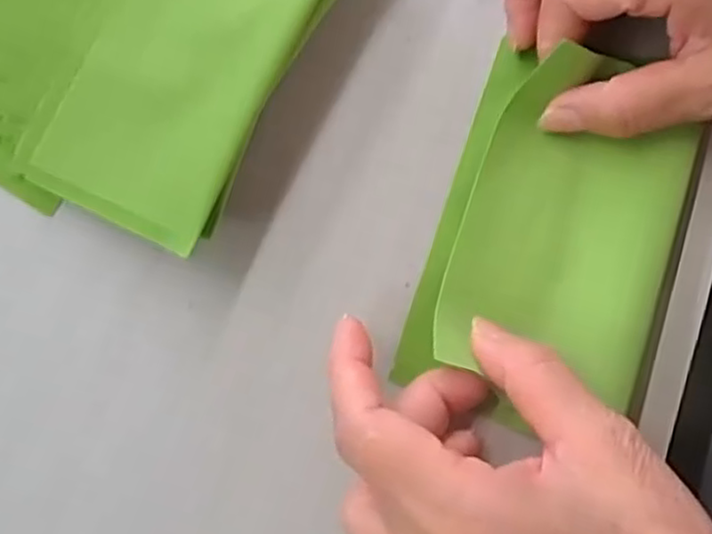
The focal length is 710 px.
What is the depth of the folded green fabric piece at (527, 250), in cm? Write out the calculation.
Edges: (555, 49), (476, 368)
True size ≈ 12.1 cm
Size in pixels = √((555 − 476)² + (368 − 49)²) = 329 px
Distance = focal length × true size / size in pixels = 710 × 12.1 / 329 = 26.1 cm
